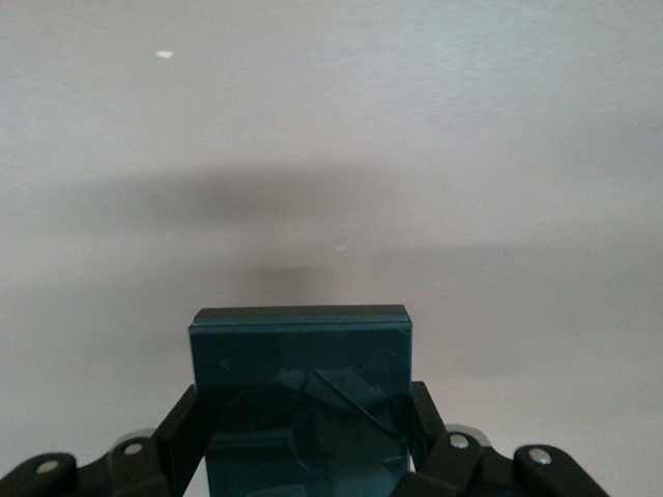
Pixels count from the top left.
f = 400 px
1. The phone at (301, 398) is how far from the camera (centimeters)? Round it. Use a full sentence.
The camera sees the phone at (301, 398) at a depth of 13 centimeters.
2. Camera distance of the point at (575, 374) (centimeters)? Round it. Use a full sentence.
In this image, the depth of the point at (575, 374) is roughly 25 centimeters.
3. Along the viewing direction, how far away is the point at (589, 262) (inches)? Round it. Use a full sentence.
The distance from the camera to the point at (589, 262) is 9 inches.
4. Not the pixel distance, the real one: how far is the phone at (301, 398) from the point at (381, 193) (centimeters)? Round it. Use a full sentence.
In the real scene, the phone at (301, 398) and the point at (381, 193) are separated by 13 centimeters, point to point.
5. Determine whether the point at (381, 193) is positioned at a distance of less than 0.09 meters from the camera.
Nope
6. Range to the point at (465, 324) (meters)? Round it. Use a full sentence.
The camera is separated from the point at (465, 324) by 0.24 meters.
